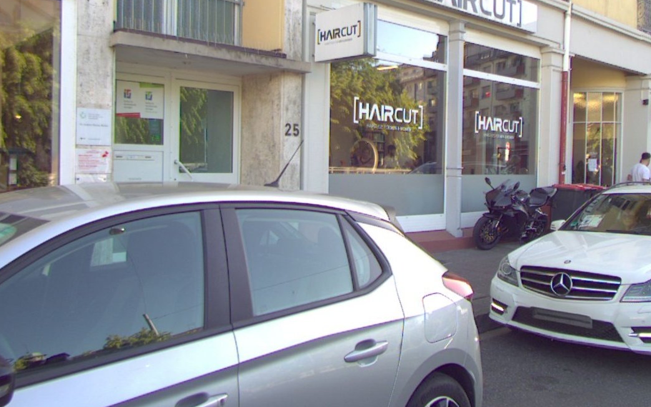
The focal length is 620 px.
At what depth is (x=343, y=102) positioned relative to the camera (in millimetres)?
15389

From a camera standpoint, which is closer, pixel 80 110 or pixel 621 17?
pixel 80 110

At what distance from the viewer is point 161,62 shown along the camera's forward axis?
7452 millimetres

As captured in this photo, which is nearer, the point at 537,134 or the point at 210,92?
the point at 210,92

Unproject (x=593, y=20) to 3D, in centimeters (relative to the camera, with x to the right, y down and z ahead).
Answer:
(559, -367, 1289)

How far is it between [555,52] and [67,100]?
30.8 feet

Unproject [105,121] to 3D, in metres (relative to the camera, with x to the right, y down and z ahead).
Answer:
(-2.53, -0.91, 7.04)

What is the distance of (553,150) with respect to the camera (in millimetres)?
12154

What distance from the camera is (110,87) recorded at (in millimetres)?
7044

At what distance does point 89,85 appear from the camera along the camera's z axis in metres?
6.04

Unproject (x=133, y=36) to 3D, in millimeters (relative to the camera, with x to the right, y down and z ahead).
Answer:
(-1914, -1599, 6057)

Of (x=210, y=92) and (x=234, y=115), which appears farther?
(x=210, y=92)

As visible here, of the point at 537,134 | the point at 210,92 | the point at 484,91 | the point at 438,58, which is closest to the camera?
the point at 210,92

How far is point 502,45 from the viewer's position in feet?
36.2

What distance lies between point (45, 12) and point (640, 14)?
1313 centimetres

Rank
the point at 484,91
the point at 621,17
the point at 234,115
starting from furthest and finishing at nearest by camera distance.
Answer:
the point at 484,91
the point at 621,17
the point at 234,115

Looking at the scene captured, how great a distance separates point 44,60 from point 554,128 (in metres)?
9.27

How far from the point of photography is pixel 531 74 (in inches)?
464

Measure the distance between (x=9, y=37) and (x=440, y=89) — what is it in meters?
6.47

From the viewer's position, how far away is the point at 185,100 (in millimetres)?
9492

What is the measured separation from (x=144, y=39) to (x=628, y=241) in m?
4.90

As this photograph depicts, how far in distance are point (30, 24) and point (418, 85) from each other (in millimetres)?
5868

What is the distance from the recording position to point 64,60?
19.4 feet
